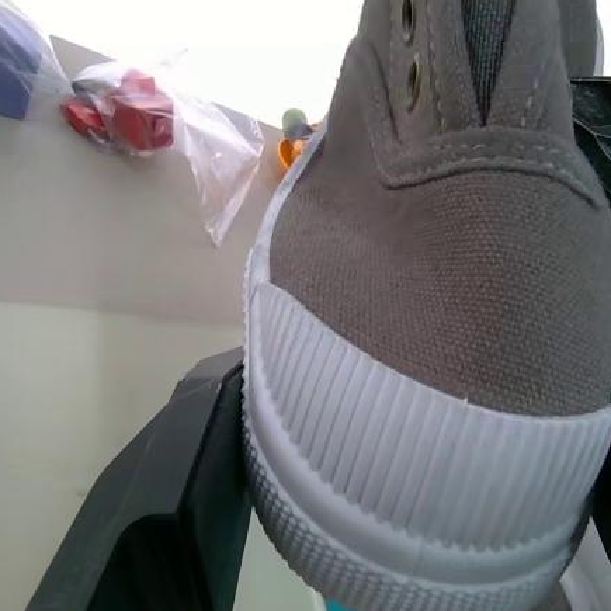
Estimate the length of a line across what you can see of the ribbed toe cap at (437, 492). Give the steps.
Physical size ≈ 4.5 cm
Opposite edges: (246, 423), (571, 541)
Size in the image = sqrt((571 - 246)^2 + (541 - 423)^2) = 346 px
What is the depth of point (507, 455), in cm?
6.1
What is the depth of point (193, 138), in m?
0.384
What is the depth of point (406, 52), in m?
0.075
